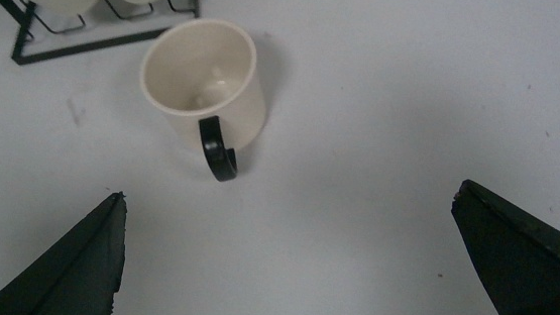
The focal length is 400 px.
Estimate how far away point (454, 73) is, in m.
0.37
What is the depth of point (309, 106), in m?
0.38
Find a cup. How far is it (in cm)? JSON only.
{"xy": [204, 79], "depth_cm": 40.5}
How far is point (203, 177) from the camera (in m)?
0.36
